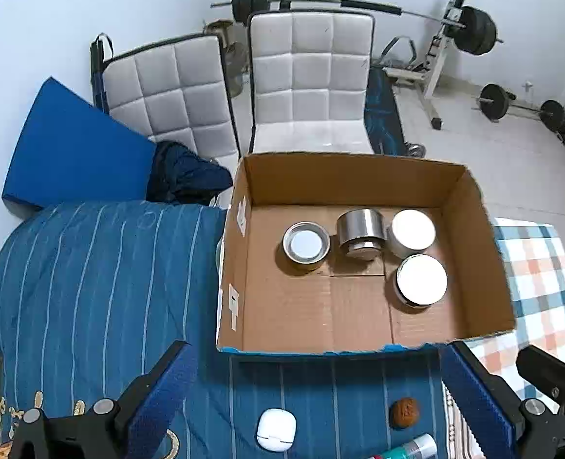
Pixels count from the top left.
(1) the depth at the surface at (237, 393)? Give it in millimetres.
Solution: 331
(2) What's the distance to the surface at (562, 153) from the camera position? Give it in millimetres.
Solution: 1601
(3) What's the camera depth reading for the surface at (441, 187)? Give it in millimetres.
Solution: 418
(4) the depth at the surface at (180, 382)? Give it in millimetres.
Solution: 90
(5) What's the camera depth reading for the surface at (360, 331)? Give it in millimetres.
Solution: 367
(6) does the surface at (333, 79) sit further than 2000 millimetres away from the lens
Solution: No.
